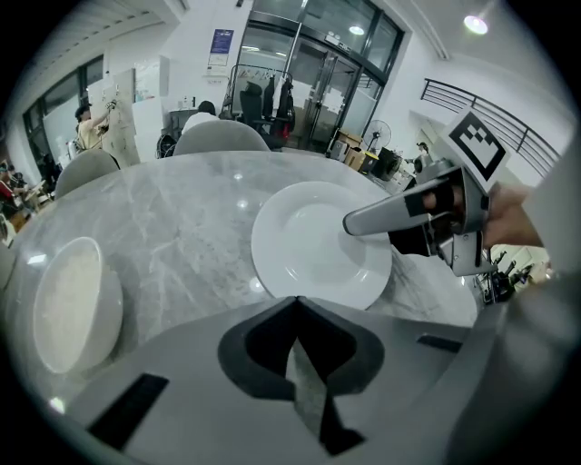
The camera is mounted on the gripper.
### How far is the spot at (268, 150) from me, looking through this camera? (Unit: mm)
427

### What depth would a depth sensor at the camera report for the spot at (275, 129)? (Unit: mm)
2059

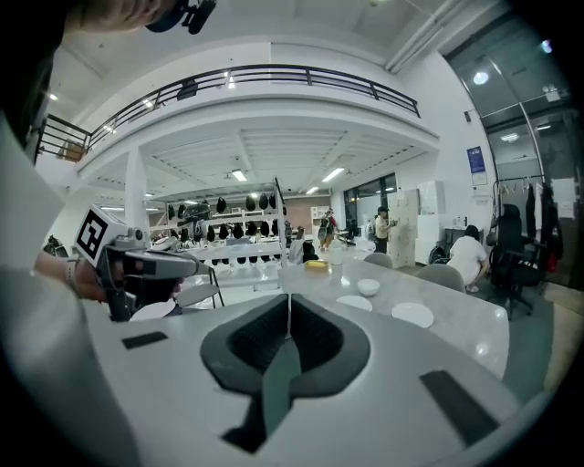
### How far is the spot at (209, 171) from me, looking through this camera? (Unit: mm)
3198

### What depth would a depth sensor at the camera report for the spot at (200, 235)? (Unit: mm)
1462

